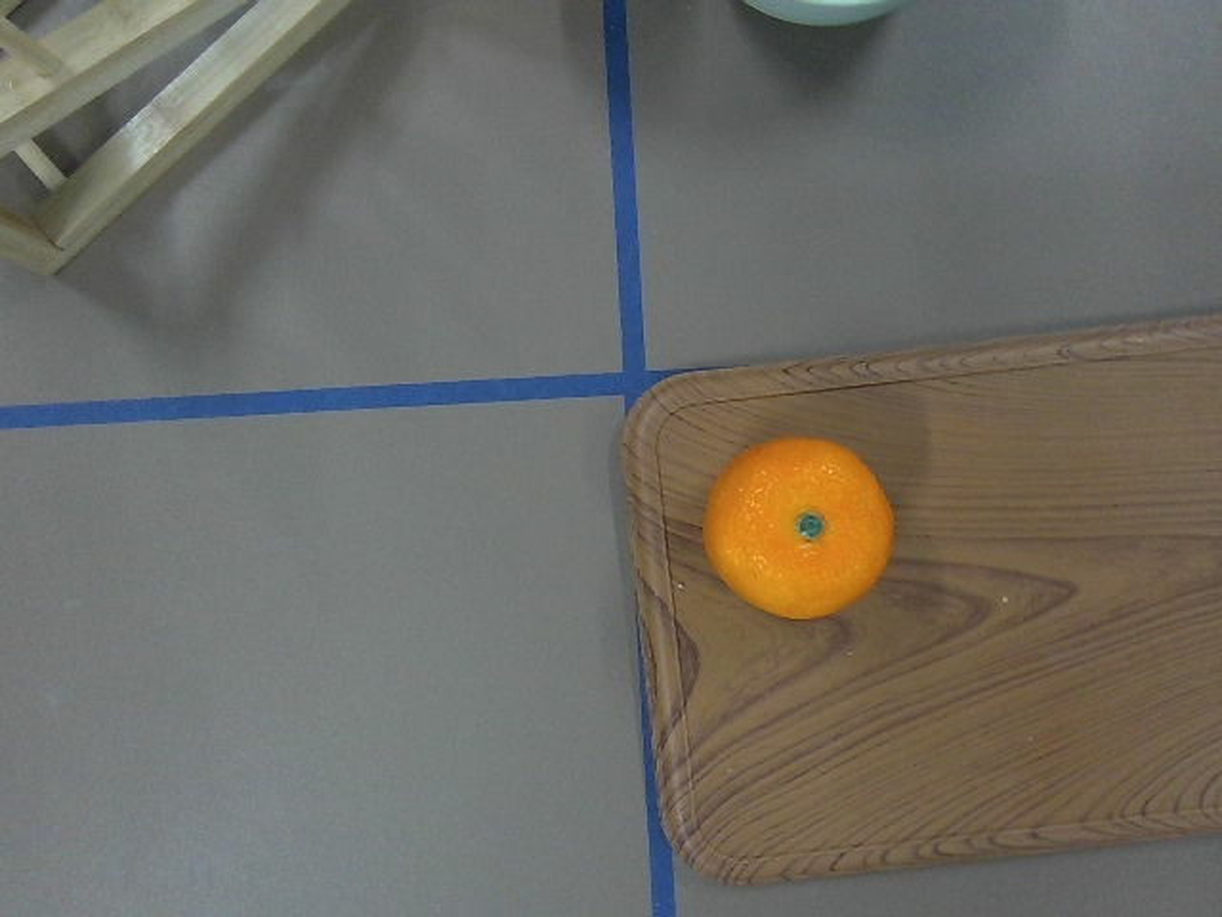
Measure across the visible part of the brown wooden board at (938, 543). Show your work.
True size ≈ 21.4 cm
Opposite edges: (917, 351), (973, 858)
Apparent size = √((973 − 917)² + (858 − 351)²) = 510 px
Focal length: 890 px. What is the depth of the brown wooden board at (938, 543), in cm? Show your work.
Depth = focal length × true size / apparent size = 890 × 21.4 / 510 = 37.3 cm
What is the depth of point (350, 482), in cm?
39.0
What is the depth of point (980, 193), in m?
0.39
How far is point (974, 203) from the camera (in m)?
0.39
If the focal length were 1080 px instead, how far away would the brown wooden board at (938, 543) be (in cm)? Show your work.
Depth = focal length × true size / apparent size = 1080 × 21.4 / 510 = 45.3 cm
